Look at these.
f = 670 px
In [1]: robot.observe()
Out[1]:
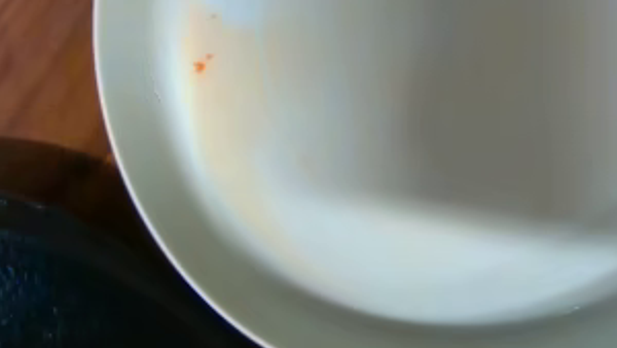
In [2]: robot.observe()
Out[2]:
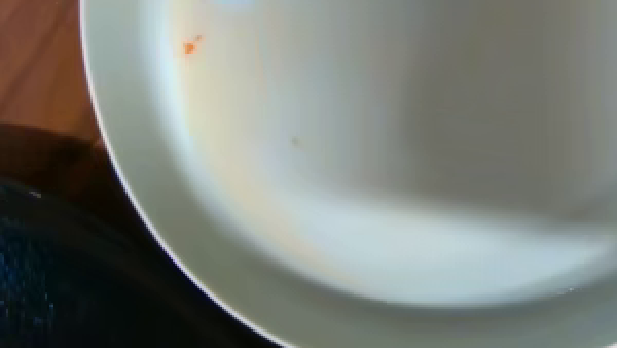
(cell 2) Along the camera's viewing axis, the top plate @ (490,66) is 16.8 cm out.
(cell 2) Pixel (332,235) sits 18.4 cm from the camera.
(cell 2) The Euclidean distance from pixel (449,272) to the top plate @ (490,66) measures 5.4 cm.
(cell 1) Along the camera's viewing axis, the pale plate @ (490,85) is 17.1 cm out.
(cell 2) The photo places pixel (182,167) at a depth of 19.2 cm.
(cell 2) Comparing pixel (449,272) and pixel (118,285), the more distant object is pixel (118,285).
